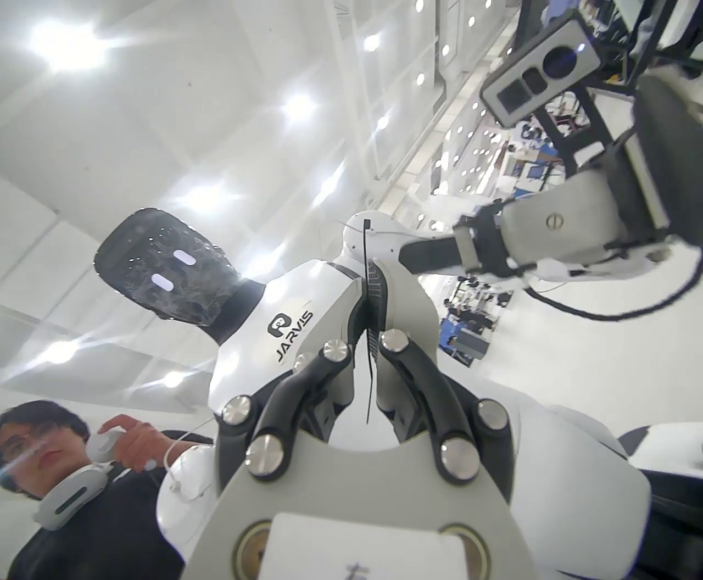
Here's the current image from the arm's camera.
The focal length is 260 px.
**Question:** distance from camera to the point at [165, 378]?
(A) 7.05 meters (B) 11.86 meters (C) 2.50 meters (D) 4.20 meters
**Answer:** D

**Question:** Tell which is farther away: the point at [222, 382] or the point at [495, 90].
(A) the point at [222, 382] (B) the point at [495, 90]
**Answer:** A

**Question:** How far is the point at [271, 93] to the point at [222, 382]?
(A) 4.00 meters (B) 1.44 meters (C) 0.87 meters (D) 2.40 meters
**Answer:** A

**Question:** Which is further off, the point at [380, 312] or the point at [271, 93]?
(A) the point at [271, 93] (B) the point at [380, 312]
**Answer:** A

